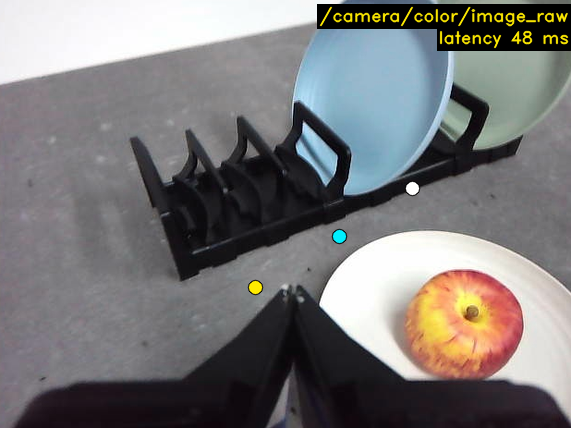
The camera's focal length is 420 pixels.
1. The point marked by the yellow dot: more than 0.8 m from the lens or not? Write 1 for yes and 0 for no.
0
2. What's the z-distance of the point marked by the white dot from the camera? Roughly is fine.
about 0.44 m
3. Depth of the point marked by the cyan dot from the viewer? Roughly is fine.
about 0.41 m
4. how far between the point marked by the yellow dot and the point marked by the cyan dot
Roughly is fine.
about 0.10 m
